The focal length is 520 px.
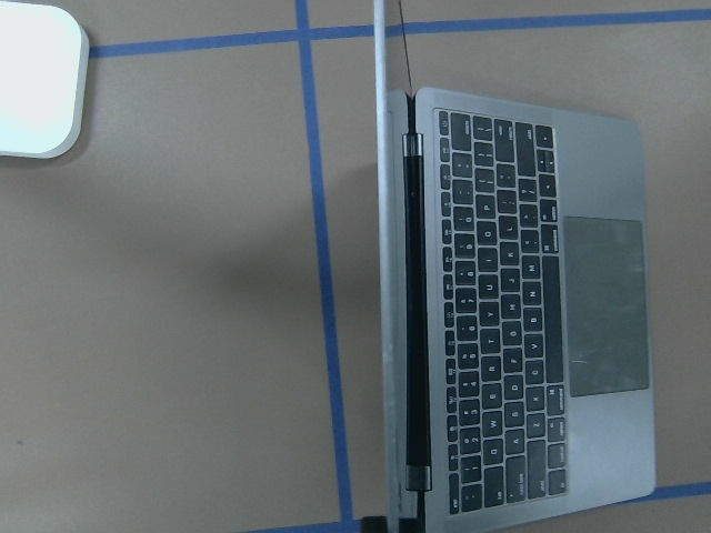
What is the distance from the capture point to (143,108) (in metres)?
0.417

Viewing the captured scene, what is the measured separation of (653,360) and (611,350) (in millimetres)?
53

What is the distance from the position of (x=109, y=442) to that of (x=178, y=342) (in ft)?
0.304

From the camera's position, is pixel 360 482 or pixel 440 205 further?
pixel 360 482

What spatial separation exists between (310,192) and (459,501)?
0.825ft

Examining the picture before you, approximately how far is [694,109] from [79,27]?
51.5 cm

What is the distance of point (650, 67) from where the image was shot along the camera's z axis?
0.436 meters

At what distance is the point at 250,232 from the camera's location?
1.357 feet

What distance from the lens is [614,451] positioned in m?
0.391

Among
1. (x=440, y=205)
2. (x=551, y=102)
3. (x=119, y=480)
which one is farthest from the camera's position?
(x=551, y=102)

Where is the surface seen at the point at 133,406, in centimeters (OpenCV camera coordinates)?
(-17.3, 10.8, 40.1)

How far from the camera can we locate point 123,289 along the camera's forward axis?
40.7 centimetres

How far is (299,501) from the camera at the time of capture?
40.2 cm

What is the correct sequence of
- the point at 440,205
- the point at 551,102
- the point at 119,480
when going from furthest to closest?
the point at 551,102 → the point at 119,480 → the point at 440,205

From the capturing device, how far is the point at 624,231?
0.411 meters

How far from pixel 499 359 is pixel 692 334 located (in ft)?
0.626

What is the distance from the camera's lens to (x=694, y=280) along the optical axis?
42.6 centimetres

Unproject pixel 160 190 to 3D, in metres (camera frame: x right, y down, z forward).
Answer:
(-0.156, -0.063, 0.413)

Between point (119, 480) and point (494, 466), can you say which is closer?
point (494, 466)

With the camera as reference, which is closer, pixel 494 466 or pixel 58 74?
pixel 494 466

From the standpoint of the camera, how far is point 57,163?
16.19 inches

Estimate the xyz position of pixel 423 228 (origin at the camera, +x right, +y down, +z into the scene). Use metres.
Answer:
(0.043, -0.026, 0.327)

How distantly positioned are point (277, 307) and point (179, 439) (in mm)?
127
